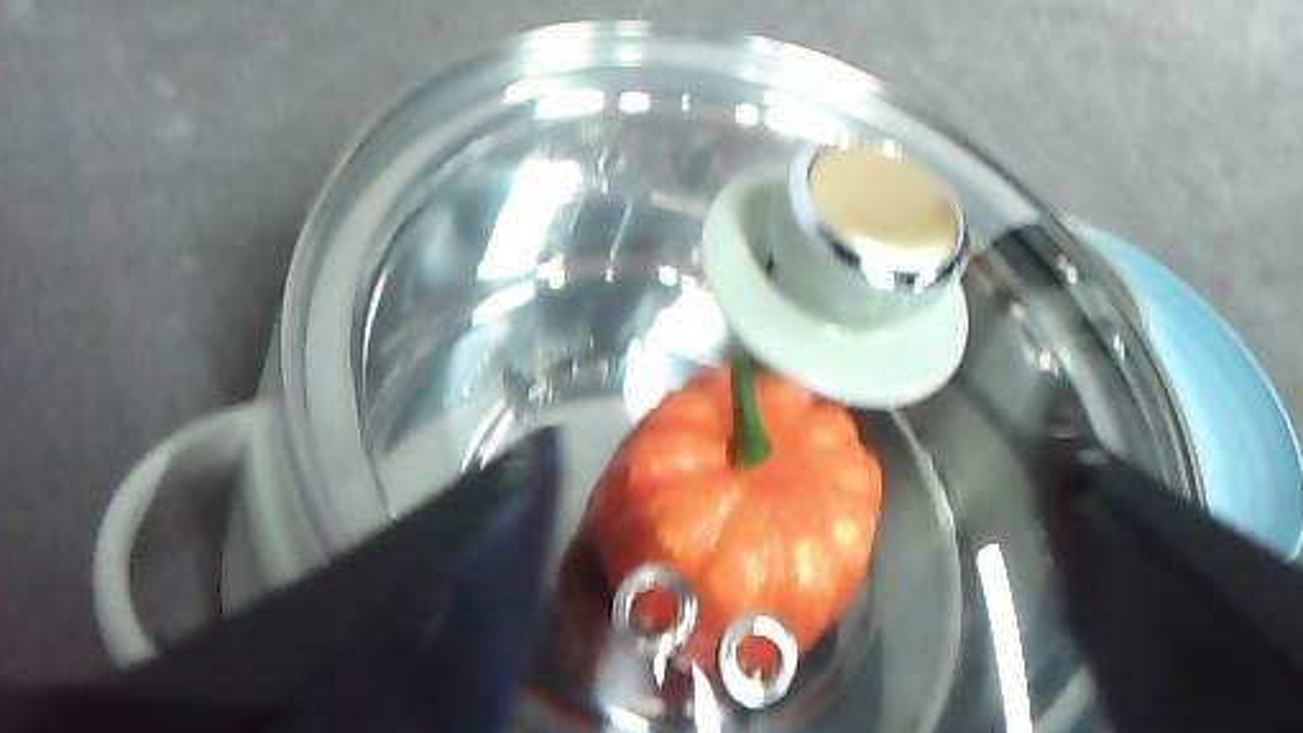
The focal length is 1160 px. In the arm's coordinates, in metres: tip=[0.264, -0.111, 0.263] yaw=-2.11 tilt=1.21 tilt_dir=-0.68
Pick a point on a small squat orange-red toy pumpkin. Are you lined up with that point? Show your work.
Small squat orange-red toy pumpkin: at (739, 501)
Where the gripper would land if lowered vertically: below the image
Offset right in the image ≈ 0.036 m
Offset up in the image ≈ 0.097 m
Image right, in the arm's axes = (cos(yaw), sin(yaw)) = (cos(-2.11), sin(-2.11)) = (-0.513, -0.858)
Image up, in the arm's axes = (-sin(yaw), cos(yaw)) = (0.858, -0.513)
Move = offset right * image right + offset up * image up = 0.036 * (-0.513, -0.858) + 0.097 * (0.858, -0.513) = (0.065, -0.081) m
New position = tip + move = (0.264, -0.111) + (0.065, -0.081) = (0.329, -0.192) m
Distance to move = sqrt(0.065^2 + (-0.081)^2) = 0.104 m
Lined up (within 0.02 m)? 0.104 >= 0.02, so no
